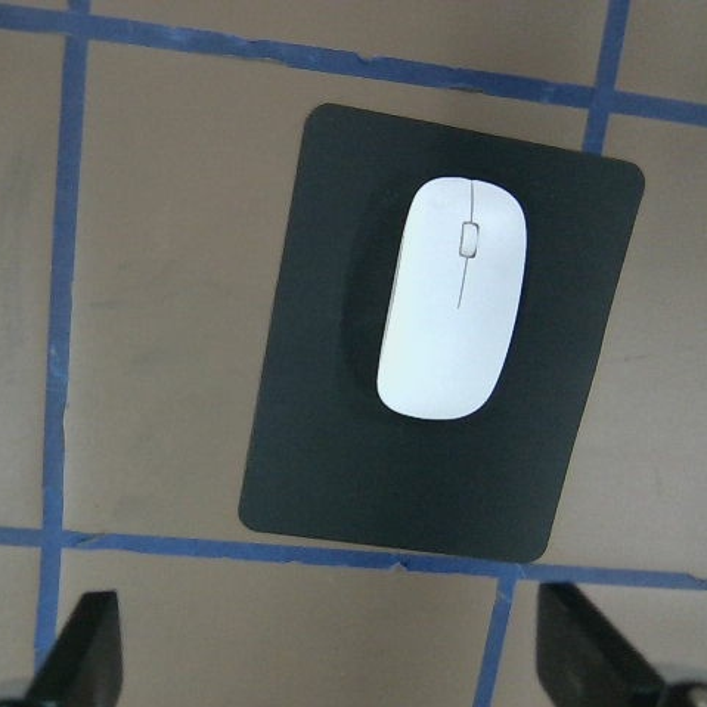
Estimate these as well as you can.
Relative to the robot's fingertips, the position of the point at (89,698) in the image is lower.
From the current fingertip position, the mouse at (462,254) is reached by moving 7.1cm to the right, 8.5cm up and 15.2cm forward.
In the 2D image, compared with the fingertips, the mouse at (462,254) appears higher.
